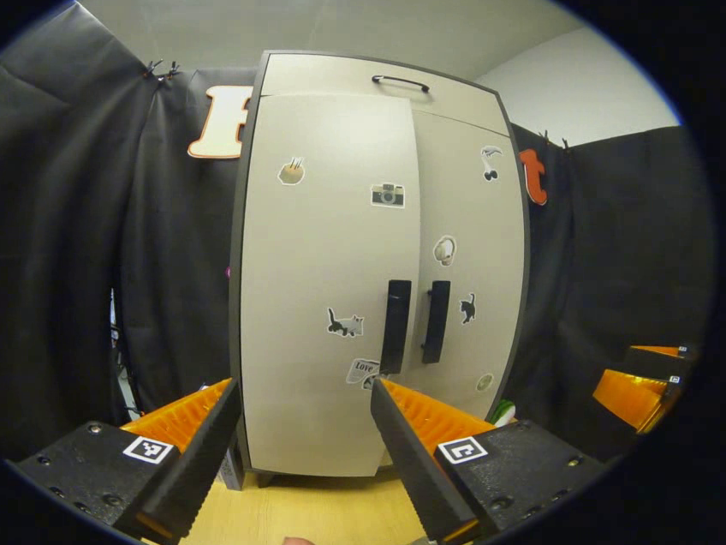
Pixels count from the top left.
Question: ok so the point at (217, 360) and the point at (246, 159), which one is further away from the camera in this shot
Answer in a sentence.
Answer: For the point at (217, 360) versus the point at (246, 159), the deeper object is the point at (217, 360).

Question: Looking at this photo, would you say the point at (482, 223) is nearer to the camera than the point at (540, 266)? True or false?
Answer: True.

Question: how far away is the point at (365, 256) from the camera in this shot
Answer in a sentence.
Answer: From the lens, the point at (365, 256) is about 14.9 inches away.

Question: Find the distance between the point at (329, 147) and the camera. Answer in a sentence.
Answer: Relative to the camera, the point at (329, 147) sits at a depth of 14.2 inches.

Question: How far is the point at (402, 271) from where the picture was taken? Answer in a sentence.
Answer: From the viewpoint of this photo, the point at (402, 271) is 15.2 inches away.

